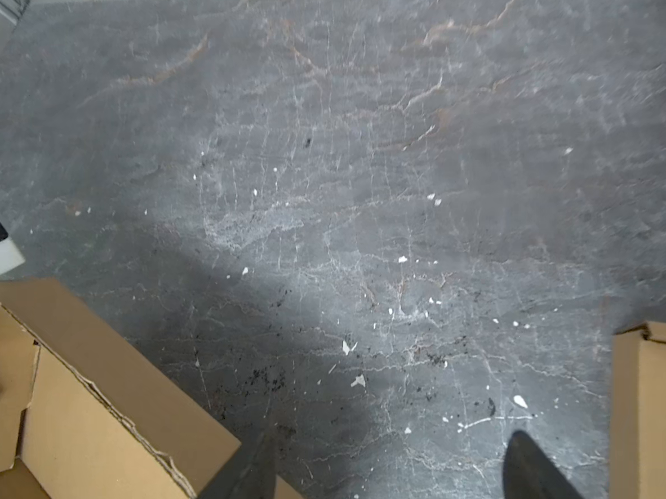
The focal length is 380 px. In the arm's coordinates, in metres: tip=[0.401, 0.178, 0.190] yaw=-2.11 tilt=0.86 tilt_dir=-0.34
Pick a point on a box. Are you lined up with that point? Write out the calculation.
Box: at (61, 479)
Going straight down, the gripper lands at: (443, 410)
Gap right in the image ≈ -0.285 m
Gap up in the image ≈ -0.046 m
Image right, in the arm's axes = (cos(yaw), sin(yaw)) = (cos(-2.11), sin(-2.11)) = (-0.513, -0.858)
Image up, in the arm's axes = (-sin(yaw), cos(yaw)) = (0.858, -0.513)
Move = gap right × image right + gap up × image up = -0.285 × (-0.513, -0.858) + (-0.046) × (0.858, -0.513) = (0.107, 0.268) m
Goal = tip + move = (0.401, 0.178) + (0.107, 0.268) = (0.508, 0.446) m
Distance to move = √(0.107² + 0.268²) = 0.289 m
Lined up (within 0.02 m)? 0.289 ≥ 0.02, so no
